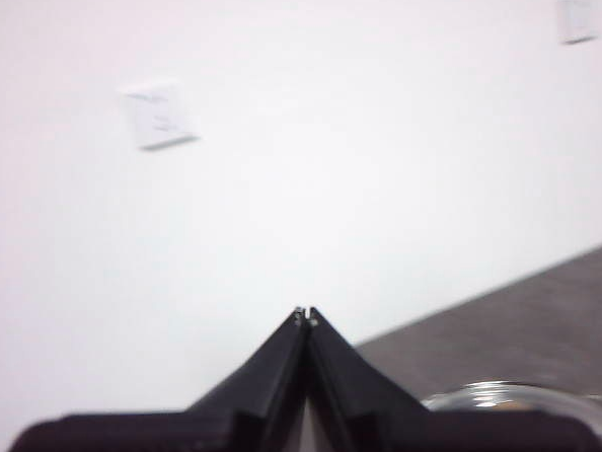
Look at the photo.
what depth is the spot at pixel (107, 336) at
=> 78.9 cm
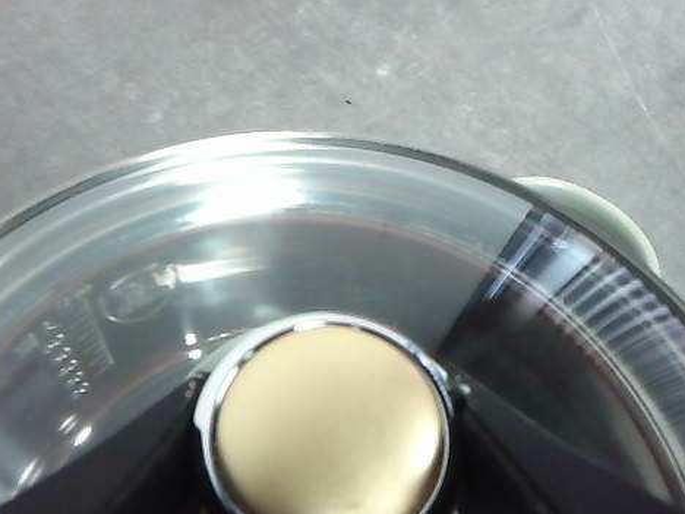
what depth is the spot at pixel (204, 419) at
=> 10.9 cm
